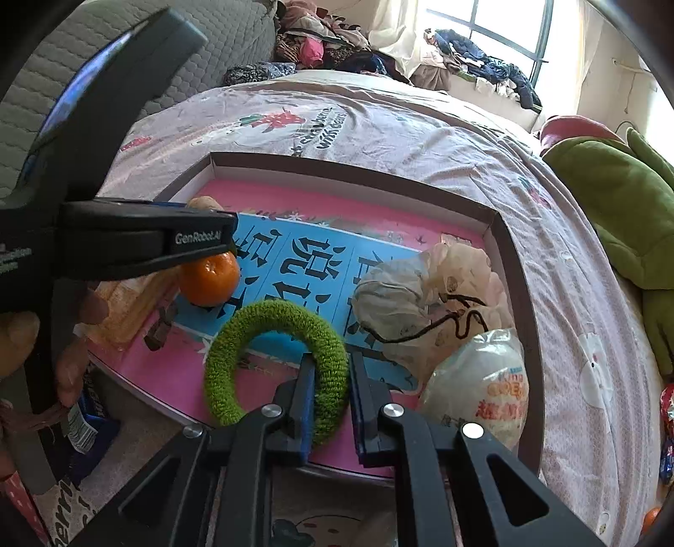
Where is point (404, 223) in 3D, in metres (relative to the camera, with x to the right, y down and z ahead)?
(0.061, -0.063, 0.216)

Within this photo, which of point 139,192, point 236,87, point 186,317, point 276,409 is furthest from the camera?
point 236,87

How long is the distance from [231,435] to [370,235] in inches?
6.84

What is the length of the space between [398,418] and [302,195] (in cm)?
21.0

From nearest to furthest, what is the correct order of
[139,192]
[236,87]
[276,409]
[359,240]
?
1. [276,409]
2. [359,240]
3. [139,192]
4. [236,87]

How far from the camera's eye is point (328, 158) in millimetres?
278

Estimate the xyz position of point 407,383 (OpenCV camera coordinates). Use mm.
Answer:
(41, 50, 135)

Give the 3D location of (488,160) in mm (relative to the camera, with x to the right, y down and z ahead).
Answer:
(260, -227, 339)

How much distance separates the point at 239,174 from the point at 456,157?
12.27 inches

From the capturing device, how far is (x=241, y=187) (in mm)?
231

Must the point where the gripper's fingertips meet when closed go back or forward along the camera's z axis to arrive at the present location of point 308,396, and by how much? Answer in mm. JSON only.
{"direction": "back", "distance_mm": 46}

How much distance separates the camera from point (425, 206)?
22.0 cm

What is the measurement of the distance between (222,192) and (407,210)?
0.18 meters

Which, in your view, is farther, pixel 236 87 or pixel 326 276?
pixel 236 87

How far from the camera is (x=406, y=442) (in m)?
0.06

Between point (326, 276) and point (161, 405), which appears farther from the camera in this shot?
point (326, 276)

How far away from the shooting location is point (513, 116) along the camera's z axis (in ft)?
5.31

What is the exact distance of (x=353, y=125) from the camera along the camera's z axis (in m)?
0.36

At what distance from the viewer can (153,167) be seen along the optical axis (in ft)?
0.84

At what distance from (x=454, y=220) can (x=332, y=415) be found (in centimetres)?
20.5

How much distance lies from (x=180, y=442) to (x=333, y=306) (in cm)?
11.9

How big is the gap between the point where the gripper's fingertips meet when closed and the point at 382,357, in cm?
3.0

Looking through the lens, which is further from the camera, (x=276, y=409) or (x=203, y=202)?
(x=203, y=202)

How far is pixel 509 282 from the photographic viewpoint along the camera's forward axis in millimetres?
169

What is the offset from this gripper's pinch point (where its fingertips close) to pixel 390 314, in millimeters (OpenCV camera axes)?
(28, -26, 6)

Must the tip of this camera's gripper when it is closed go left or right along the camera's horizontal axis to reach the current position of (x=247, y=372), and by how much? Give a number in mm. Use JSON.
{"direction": "left", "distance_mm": 48}

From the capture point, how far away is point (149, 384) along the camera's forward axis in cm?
11.9
